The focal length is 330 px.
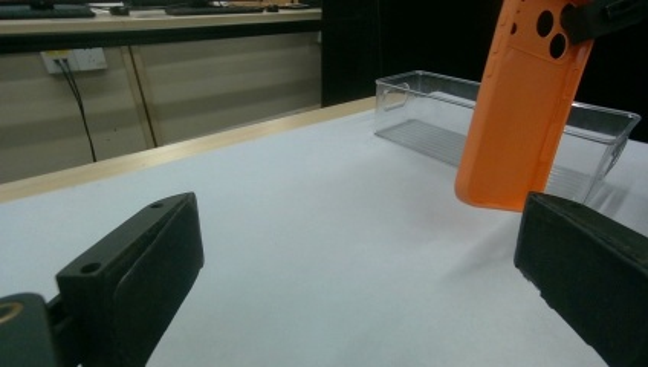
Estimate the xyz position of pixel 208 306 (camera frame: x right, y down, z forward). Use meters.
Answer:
(-0.075, 0.079, 0.213)

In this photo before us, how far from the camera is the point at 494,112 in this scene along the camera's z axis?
0.740ft

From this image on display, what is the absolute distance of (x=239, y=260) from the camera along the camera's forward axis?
0.25 metres

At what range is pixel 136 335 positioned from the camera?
0.207 ft

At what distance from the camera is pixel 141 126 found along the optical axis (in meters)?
1.38

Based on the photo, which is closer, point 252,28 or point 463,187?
point 463,187

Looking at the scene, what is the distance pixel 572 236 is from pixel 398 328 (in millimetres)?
147

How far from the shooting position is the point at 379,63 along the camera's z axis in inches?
56.91

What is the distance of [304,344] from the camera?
19.0 centimetres

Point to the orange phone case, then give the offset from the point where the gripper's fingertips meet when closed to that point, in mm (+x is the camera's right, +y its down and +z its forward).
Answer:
(523, 107), offset (130, -61, 118)

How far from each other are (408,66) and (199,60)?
0.89 m

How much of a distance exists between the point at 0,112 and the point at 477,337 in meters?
1.47

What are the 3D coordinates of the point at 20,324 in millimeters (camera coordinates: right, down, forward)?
(-47, 22, 51)

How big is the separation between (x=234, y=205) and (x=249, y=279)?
96 millimetres

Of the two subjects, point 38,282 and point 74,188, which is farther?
point 74,188

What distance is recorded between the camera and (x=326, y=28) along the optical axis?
1.39 meters

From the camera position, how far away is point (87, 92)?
120.2 centimetres

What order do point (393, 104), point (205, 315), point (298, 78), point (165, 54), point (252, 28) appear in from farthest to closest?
1. point (298, 78)
2. point (165, 54)
3. point (252, 28)
4. point (393, 104)
5. point (205, 315)
